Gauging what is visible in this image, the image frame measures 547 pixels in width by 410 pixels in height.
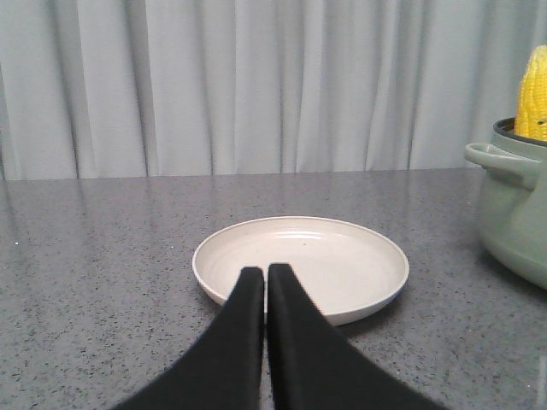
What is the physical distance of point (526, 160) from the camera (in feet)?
1.13

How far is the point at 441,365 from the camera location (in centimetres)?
29.7

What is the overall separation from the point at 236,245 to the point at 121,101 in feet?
1.37

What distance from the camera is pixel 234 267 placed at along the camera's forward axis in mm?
418

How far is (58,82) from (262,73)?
1.151 feet

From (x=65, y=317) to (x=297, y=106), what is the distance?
1.760 feet

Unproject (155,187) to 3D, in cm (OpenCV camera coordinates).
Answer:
(-18.1, -0.1, 71.7)

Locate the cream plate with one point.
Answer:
(300, 266)

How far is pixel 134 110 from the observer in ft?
2.45

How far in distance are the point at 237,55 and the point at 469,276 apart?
19.45 inches

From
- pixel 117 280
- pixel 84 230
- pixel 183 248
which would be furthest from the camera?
pixel 84 230

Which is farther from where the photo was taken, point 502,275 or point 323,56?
point 323,56

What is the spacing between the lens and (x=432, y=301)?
0.37 m

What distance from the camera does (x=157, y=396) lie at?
6.1 centimetres

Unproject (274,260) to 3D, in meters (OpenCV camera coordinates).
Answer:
(0.012, 0.073, 0.434)

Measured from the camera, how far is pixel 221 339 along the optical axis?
0.08 m

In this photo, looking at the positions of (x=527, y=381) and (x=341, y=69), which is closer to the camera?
(x=527, y=381)

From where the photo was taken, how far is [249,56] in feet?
2.37
